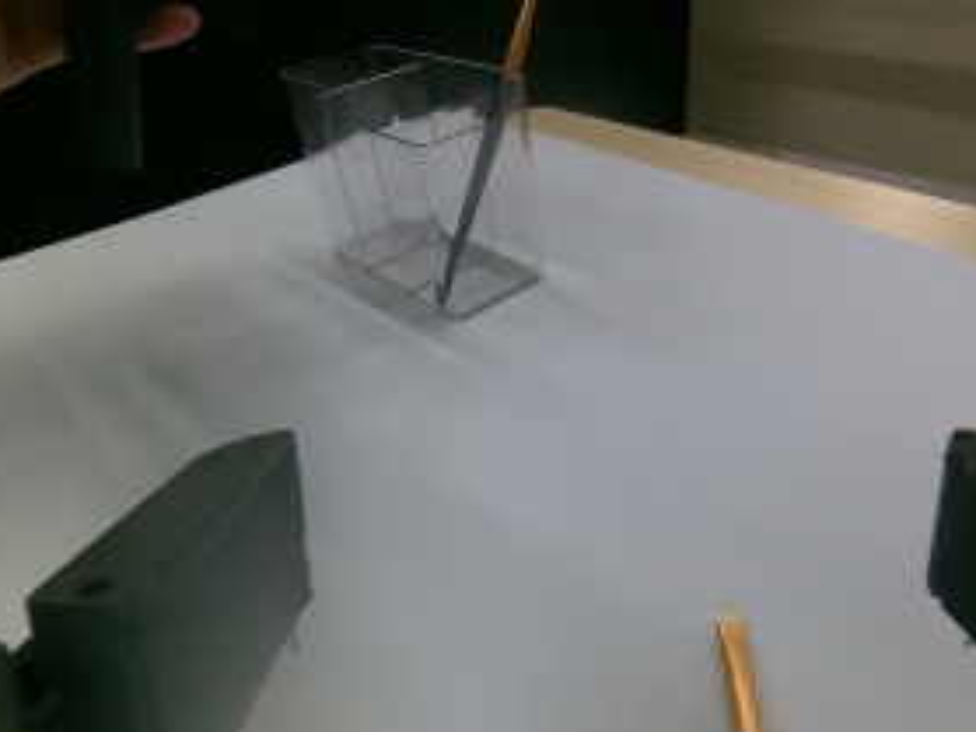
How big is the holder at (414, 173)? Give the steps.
Actual size ≈ 14.0 cm
Opposite edges: (394, 47), (461, 315)
Size in the image = √((461 − 394)² + (315 − 47)²) = 276 px
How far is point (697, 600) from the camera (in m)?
0.223
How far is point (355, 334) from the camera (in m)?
0.365
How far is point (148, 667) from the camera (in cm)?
6.0
